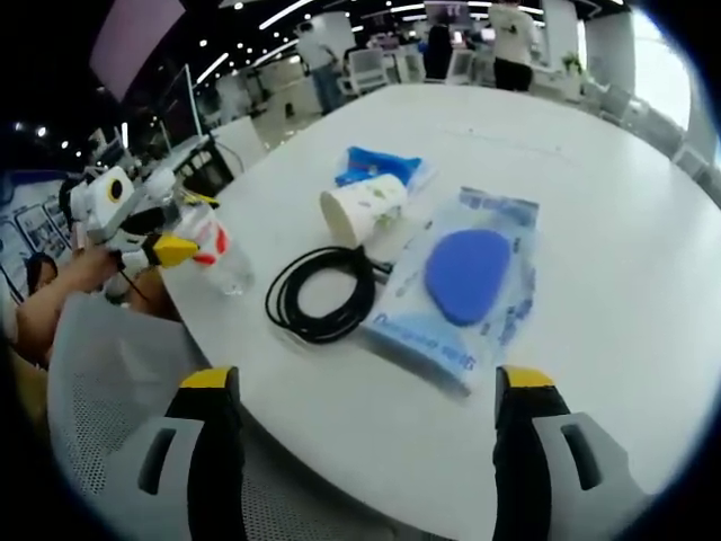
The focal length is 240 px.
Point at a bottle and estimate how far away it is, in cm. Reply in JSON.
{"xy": [223, 264], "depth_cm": 23.3}
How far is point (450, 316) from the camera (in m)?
0.186
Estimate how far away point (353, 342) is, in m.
0.203
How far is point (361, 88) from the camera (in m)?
2.207
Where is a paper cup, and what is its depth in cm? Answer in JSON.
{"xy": [358, 209], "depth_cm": 22.9}
